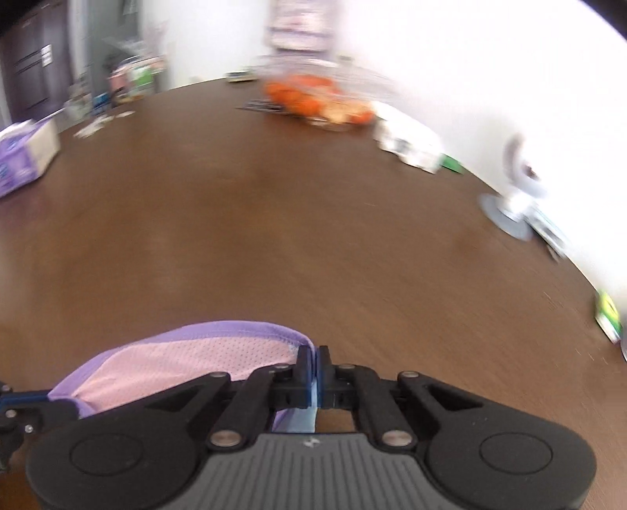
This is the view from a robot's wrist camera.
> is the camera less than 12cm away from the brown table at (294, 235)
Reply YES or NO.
NO
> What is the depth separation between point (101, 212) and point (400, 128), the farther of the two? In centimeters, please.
12.7
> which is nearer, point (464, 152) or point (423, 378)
point (423, 378)
